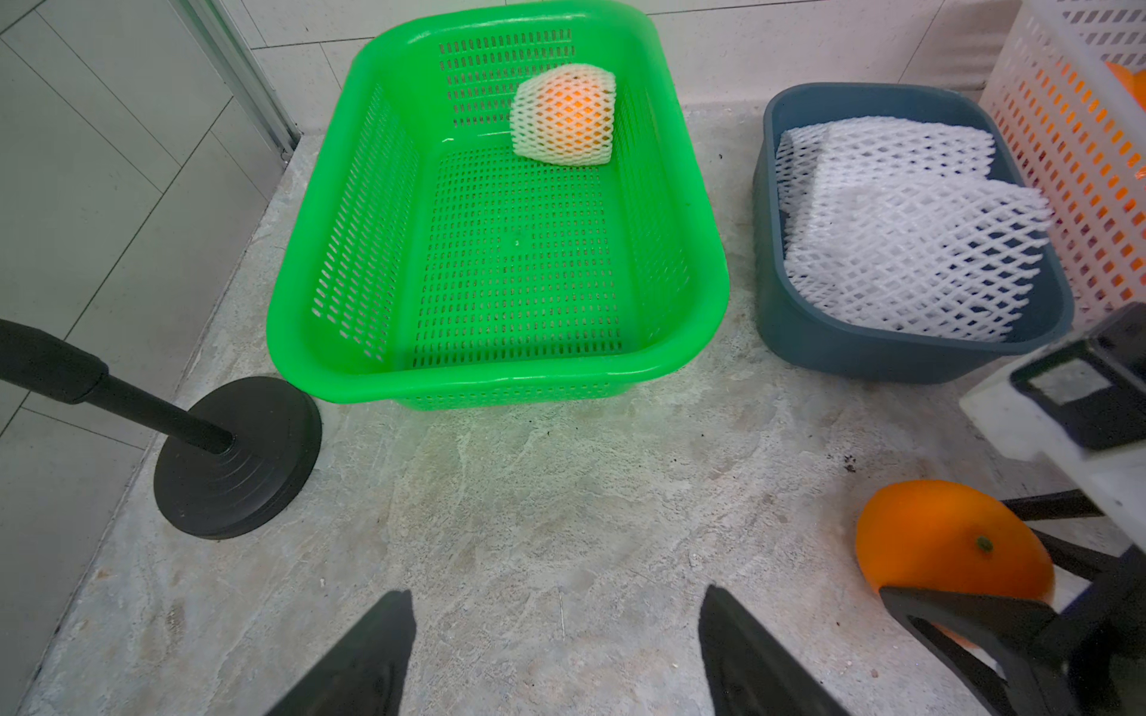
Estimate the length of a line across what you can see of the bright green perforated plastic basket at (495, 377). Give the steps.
Real size: about 26.5 cm
Opposite edges: (296, 219), (705, 189)
Size in pixels = sqrt((705 - 296)^2 + (219 - 189)^2) = 410 px
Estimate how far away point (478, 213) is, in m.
0.388
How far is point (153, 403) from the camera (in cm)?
23.2
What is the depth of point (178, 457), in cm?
28.3
